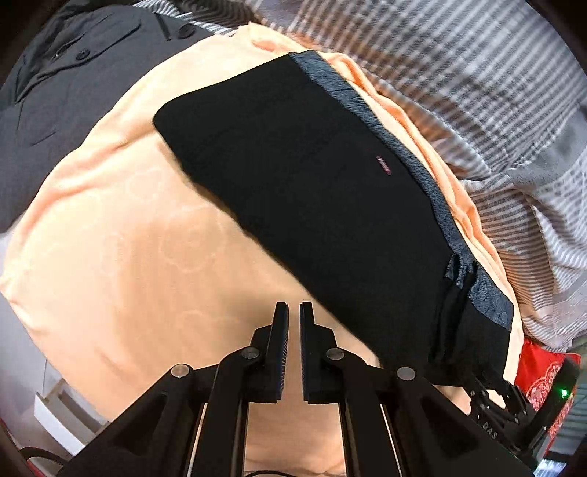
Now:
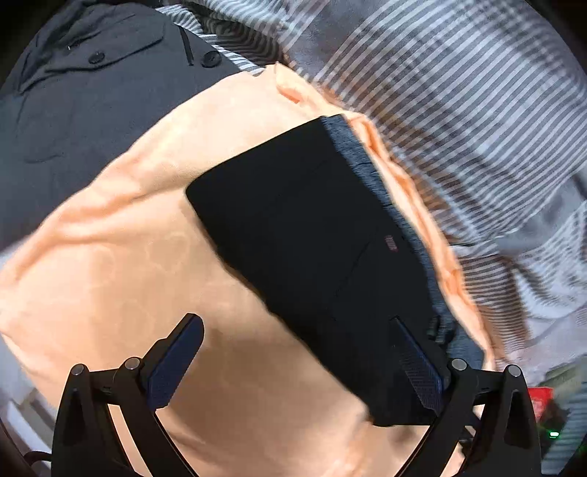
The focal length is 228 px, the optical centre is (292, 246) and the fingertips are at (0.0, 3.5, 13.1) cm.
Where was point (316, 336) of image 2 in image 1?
[297, 257]
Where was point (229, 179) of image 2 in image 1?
[192, 107]
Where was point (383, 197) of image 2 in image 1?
[367, 118]
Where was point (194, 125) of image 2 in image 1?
[167, 80]
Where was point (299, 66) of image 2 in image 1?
[271, 21]
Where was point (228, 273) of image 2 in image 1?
[201, 197]
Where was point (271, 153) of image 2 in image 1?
[238, 85]
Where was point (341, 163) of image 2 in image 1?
[316, 91]
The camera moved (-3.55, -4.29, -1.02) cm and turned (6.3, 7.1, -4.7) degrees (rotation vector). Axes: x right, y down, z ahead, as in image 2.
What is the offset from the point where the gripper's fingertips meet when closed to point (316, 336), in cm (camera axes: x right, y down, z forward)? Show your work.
Same point in image 1: (297, 257)
Lens distortion: too large to triangulate
Depth ≈ 16.5 cm
Right of the camera ≈ 1.9 cm
Down from the camera ≈ 6.9 cm
From the fingertips = (right, down, depth) - fingertips = (1.9, 6.9, 16.5) - (0.0, 3.5, 13.1) = (1.9, 3.4, 3.4) cm
Would the fingertips close on that exact spot? no
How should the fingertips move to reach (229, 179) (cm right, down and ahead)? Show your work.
Same point in image 1: (192, 107)
Lens distortion: too large to triangulate
Depth ≈ 14.5 cm
Right of the camera ≈ -4.2 cm
Down from the camera ≈ -4.5 cm
From the fingertips = (right, down, depth) - fingertips = (-4.2, -4.5, 14.5) - (0.0, 3.5, 13.1) = (-4.2, -8.0, 1.4) cm
Would the fingertips close on that exact spot? no
